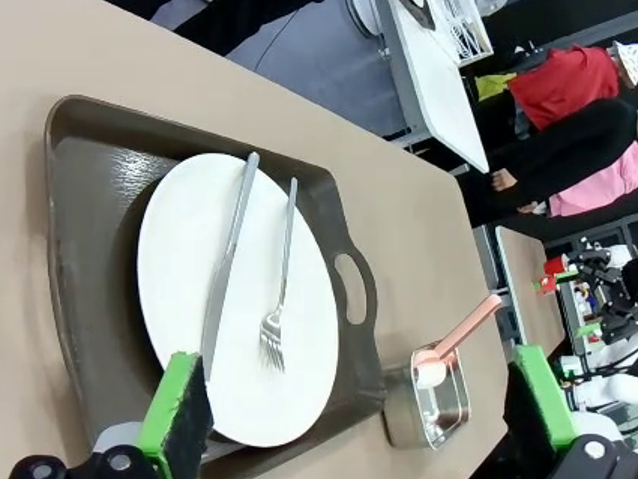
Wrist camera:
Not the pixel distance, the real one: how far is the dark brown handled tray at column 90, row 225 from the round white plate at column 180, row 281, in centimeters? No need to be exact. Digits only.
8
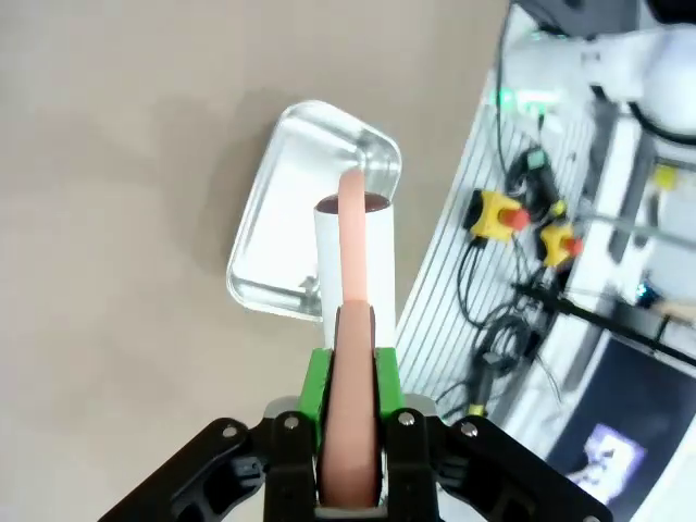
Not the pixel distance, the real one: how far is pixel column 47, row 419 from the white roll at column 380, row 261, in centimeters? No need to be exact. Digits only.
40
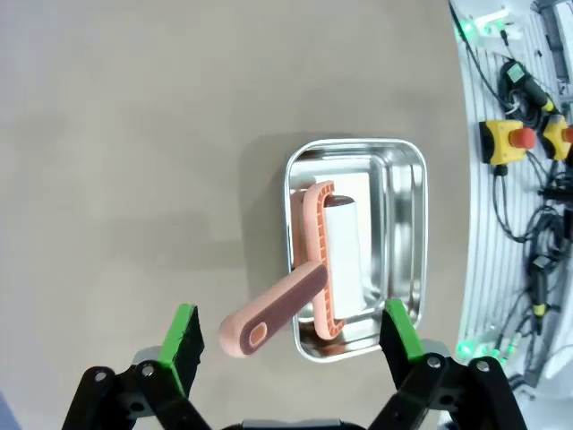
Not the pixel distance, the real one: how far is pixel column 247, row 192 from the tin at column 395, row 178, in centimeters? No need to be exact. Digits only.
14
